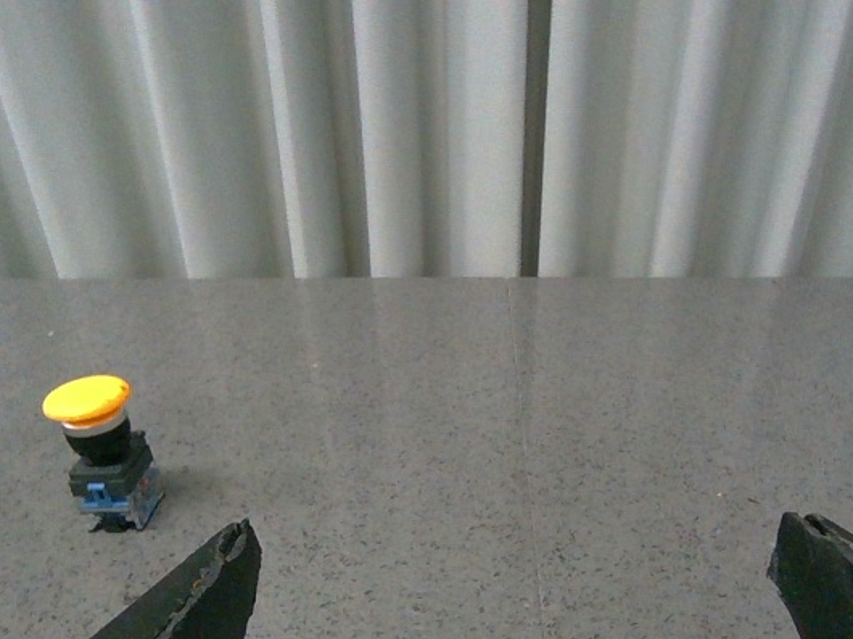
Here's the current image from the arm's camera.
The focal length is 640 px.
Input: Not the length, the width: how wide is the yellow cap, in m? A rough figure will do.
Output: I'd estimate 0.04 metres.
